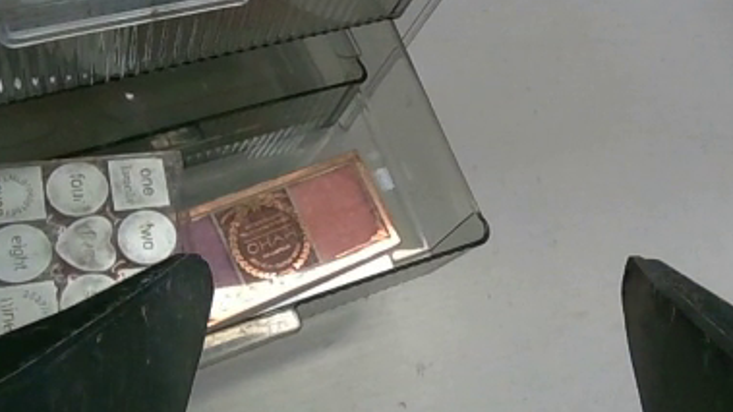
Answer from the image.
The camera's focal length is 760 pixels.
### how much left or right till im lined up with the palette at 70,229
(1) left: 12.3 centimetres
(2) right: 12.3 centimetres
1

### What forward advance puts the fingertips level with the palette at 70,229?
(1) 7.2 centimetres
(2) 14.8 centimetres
1

